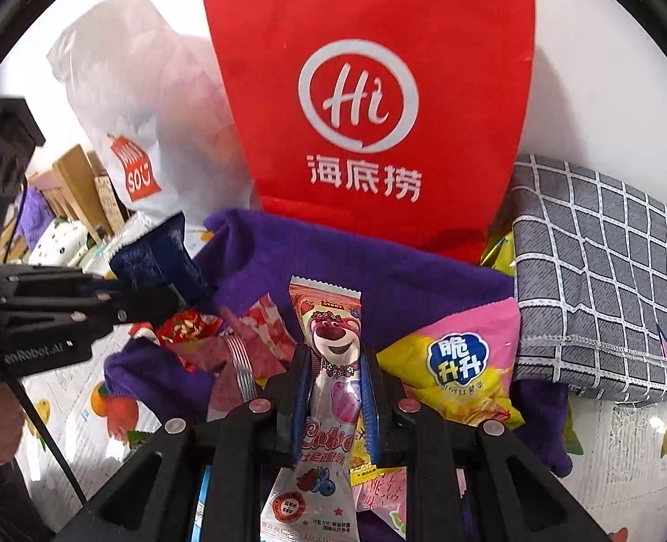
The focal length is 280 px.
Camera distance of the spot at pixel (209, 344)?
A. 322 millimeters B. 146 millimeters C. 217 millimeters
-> B
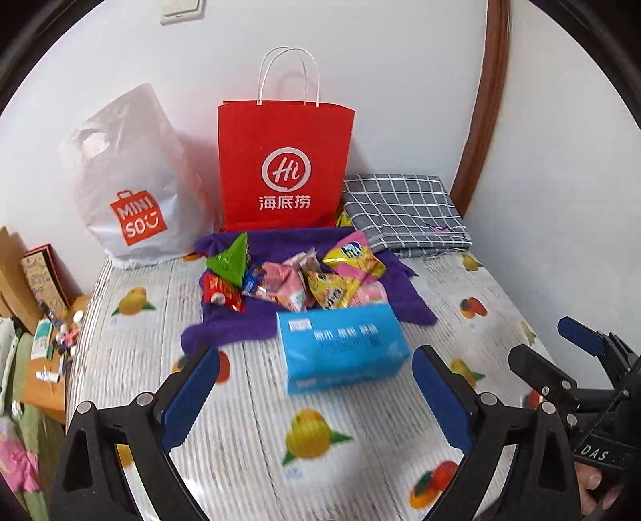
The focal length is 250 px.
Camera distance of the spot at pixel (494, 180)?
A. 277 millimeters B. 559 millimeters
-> B
